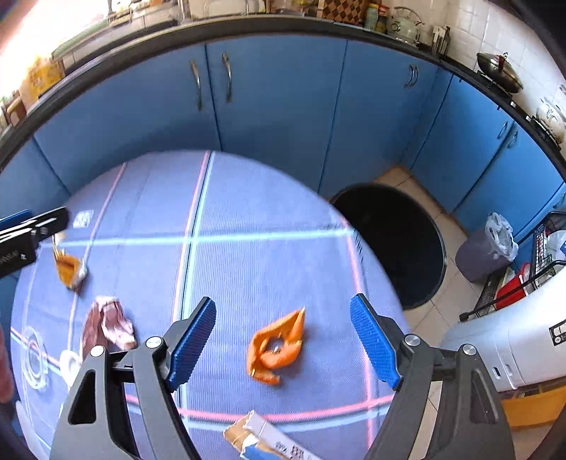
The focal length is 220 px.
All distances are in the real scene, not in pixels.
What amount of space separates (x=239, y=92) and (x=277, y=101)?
10.9 centimetres

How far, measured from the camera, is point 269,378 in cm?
13.6

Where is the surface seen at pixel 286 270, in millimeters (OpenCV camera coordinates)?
(3, 26, 190)

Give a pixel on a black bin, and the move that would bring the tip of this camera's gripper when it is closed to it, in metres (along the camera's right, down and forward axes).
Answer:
[392, 240], offset (0.229, -0.035, 0.286)

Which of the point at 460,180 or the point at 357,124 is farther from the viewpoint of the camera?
the point at 460,180

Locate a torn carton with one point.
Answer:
(262, 441)

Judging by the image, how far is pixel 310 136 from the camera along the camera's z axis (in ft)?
2.031

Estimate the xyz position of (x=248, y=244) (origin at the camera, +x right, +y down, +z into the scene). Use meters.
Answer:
(-0.033, 0.004, 0.202)

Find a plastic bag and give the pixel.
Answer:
(501, 235)

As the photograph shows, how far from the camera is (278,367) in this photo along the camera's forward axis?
148mm

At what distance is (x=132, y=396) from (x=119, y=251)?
0.506ft

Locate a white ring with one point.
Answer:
[69, 364]

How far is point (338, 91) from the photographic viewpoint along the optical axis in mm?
517

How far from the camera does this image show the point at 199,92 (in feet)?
1.087

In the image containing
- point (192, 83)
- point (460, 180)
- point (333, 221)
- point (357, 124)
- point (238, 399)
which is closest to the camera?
point (238, 399)

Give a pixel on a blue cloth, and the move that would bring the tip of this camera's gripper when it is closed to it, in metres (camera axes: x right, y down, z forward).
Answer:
[248, 198], offset (-0.039, -0.082, 0.102)

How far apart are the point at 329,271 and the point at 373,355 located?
11.3 centimetres

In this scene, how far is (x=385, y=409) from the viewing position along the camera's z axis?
12.5cm

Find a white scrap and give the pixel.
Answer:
(84, 218)

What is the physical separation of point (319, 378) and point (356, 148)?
84.8cm

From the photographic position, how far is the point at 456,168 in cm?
83.8

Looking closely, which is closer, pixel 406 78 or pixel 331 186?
pixel 406 78

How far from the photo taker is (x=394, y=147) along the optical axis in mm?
970
